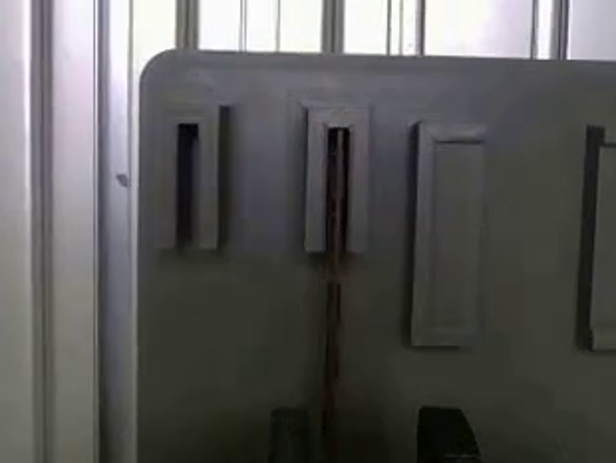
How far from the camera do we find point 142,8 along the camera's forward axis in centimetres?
21.0

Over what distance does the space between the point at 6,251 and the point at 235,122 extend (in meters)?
0.07

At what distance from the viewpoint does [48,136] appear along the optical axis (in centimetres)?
21.4

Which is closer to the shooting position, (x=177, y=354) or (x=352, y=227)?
(x=352, y=227)

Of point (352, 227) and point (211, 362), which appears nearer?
point (352, 227)

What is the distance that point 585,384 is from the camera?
0.710 feet

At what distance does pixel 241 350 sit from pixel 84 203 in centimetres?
5.9

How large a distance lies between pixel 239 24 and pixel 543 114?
0.09m

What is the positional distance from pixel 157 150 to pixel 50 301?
0.190 feet

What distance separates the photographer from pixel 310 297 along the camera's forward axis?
0.693 feet

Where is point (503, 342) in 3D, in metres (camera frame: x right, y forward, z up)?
(0.053, 0.214, -0.030)

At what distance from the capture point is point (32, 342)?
220 millimetres

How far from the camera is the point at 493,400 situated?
0.22m

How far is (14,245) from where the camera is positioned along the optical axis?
21.7 cm

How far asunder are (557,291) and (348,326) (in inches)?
2.24

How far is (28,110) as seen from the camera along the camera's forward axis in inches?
8.36

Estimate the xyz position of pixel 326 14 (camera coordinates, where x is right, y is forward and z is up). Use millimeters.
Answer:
(5, 211, 59)

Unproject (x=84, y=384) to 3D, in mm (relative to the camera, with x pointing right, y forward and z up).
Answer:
(-63, 222, -43)

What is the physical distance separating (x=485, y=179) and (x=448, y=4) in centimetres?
4.9

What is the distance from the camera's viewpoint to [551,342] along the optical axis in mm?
215
